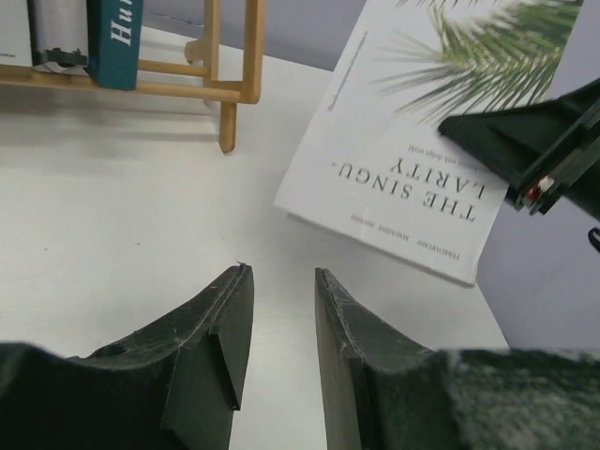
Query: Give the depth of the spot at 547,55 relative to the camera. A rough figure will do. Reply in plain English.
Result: The z-distance from the camera to the spot at 547,55 is 13 inches.
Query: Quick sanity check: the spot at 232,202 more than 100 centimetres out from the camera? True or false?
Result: False
